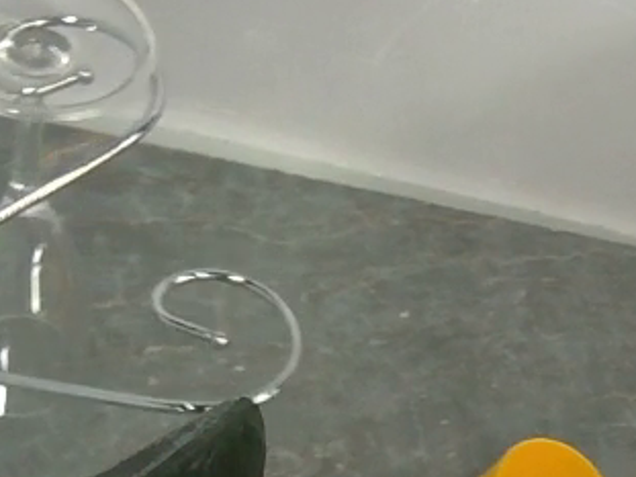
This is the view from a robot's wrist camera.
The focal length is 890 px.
Is distance camera to the spot at pixel x=48, y=349 smaller than 300 millimeters?
A: No
B: Yes

A

How far are the spot at pixel x=299, y=41 and the spot at pixel x=70, y=385 from each other?
A: 296 millimeters
B: 89 millimeters
C: 162 millimeters
D: 49 millimeters

A

Quick one: depth of the spot at pixel x=602, y=410?
A: 387 millimeters
B: 743 millimeters
C: 1428 millimeters
D: 201 millimeters

B

